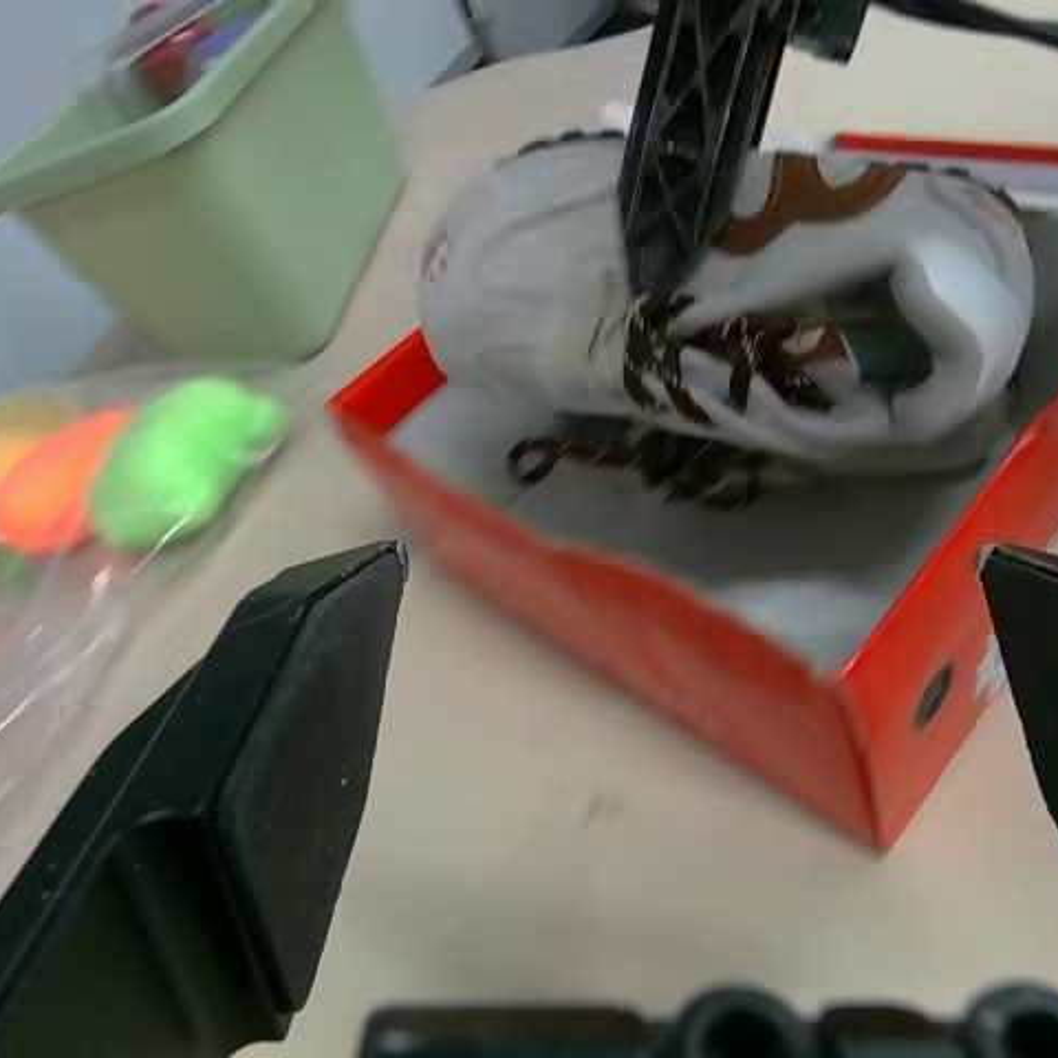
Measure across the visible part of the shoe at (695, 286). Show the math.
True span ≈ 14.7 cm
Edges: (432, 237), (1022, 347)
Span in the image = √((1022 − 432)² + (347 − 237)²) = 600 px
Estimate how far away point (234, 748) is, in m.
0.062
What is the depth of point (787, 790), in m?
0.215
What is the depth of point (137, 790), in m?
0.060
